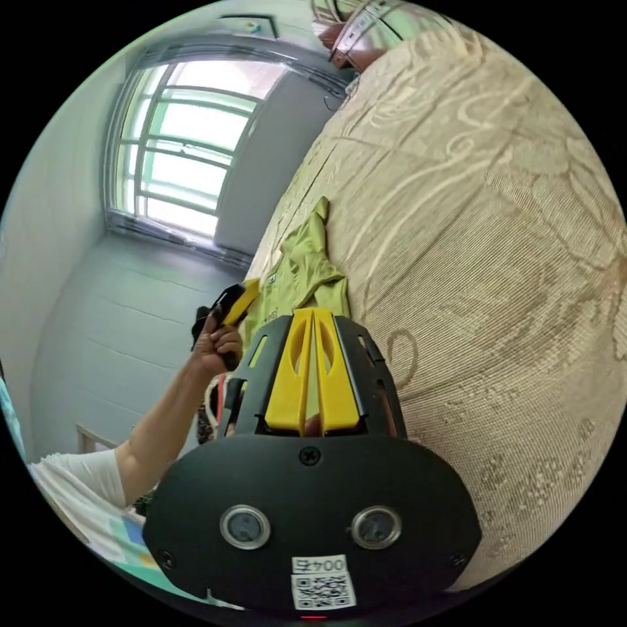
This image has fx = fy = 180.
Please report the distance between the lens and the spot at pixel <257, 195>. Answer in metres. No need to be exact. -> That's 1.7 m.
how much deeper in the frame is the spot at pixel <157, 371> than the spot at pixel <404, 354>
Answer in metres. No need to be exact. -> Estimated 1.4 m.
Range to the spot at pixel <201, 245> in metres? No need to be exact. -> Looks like 2.3 m.
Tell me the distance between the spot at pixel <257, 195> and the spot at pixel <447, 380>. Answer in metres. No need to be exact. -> That's roughly 2.3 m.
